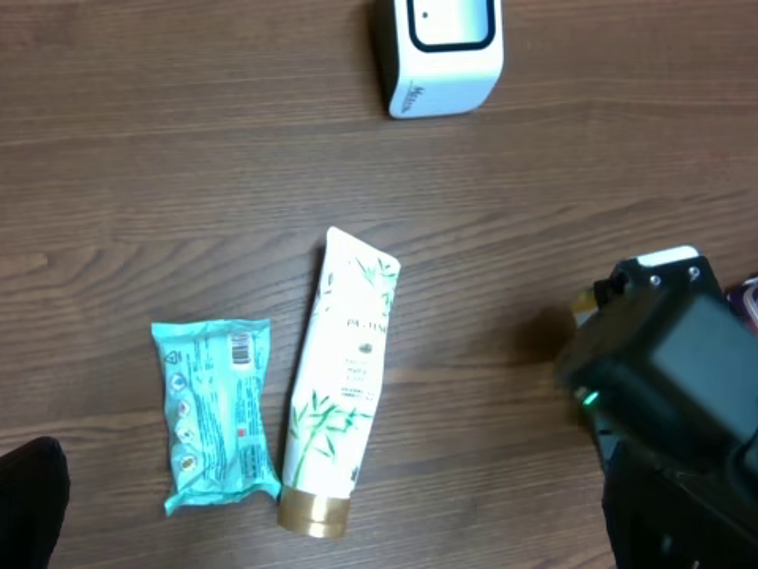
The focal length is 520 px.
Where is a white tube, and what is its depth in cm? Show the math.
Pixel: (337, 388)
Endpoints: (306, 532), (368, 245)
Apparent span = sqrt((368 - 306)^2 + (532 - 245)^2) = 294 px
Real span ≈ 20.8 cm
Distance from the camera = focal length * real span / apparent span = 520 * 20.8 / 294 = 36.8 cm
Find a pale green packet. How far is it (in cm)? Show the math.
Pixel: (215, 353)
Endpoints: (210, 321), (222, 504)
Apparent span = sqrt((222 - 210)^2 + (504 - 321)^2) = 183 px
Real span ≈ 12.7 cm
Distance from the camera = focal length * real span / apparent span = 520 * 12.7 / 183 = 36.1 cm
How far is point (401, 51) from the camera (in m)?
0.391
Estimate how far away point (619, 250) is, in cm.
46.3
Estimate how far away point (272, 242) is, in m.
0.411
